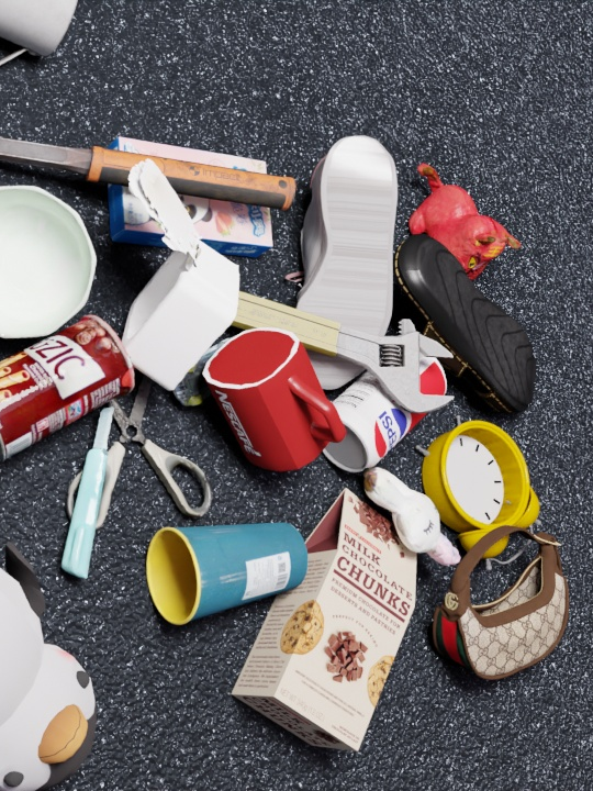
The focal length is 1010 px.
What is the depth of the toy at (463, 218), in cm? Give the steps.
Endpoints: (417, 168), (521, 246)
Real span ≈ 13.8 cm
Span in pixels = √((521 - 417)² + (246 - 168)²) = 130 px
Depth = focal length · real span / span in pixels = 1010 · 13.8 / 130 = 107.2 cm
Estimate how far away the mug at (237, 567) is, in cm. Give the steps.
Endpoints: (146, 577), (307, 570)
Real span ≈ 13.5 cm
Span in pixels = √((307 - 146)² + (577 - 570)²) = 161 px
Depth = focal length · real span / span in pixels = 1010 · 13.5 / 161 = 84.7 cm
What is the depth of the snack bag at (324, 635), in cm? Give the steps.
Endpoints: (387, 518), (288, 731)
Real span ≈ 20.8 cm
Span in pixels = √((387 - 288)² + (731 - 518)²) = 235 px
Depth = focal length · real span / span in pixels = 1010 · 20.8 / 235 = 89.4 cm
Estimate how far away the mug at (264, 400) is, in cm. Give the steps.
Endpoints: (237, 334), (306, 465)
Real span ≈ 12.7 cm
Span in pixels = √((306 - 237)² + (465 - 334)²) = 148 px
Depth = focal length · real span / span in pixels = 1010 · 12.7 / 148 = 86.7 cm
